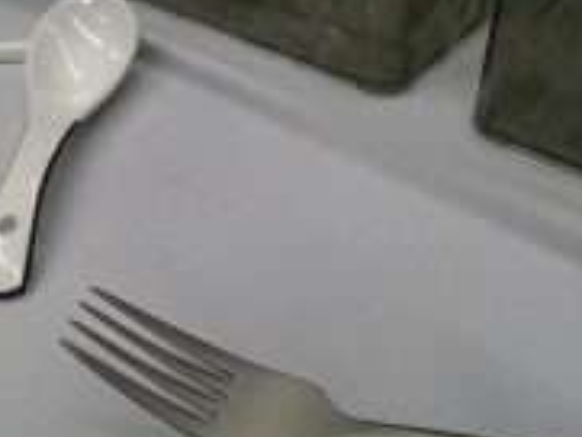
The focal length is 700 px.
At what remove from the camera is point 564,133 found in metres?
0.209

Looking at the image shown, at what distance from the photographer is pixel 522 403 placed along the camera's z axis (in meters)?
0.158

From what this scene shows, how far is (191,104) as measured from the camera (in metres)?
0.245

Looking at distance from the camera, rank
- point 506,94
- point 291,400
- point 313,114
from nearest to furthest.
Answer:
point 291,400, point 506,94, point 313,114

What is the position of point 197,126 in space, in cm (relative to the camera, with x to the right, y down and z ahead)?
(-3.2, -3.1, 23.5)

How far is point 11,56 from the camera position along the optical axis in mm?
277

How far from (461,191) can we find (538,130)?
0.030m

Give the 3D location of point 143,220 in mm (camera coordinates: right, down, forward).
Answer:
(-44, 0, 205)

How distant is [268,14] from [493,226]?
11.5 centimetres

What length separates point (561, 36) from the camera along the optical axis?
7.66 inches

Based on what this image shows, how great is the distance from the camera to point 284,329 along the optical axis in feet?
0.572

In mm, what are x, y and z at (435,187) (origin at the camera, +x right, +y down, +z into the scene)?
(40, -9, 208)

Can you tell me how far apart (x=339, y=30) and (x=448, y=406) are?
0.434 feet

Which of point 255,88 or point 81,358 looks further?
point 255,88

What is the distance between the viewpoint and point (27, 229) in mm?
191

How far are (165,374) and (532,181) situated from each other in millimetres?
115

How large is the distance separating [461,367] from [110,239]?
0.101 m

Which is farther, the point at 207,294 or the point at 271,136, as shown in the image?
the point at 271,136

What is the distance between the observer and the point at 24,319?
0.590ft

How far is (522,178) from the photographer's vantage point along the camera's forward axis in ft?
0.681

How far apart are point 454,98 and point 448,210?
2.07 inches

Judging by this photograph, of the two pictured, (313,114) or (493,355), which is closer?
(493,355)

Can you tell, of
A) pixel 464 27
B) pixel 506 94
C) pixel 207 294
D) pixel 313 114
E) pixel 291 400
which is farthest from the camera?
pixel 464 27
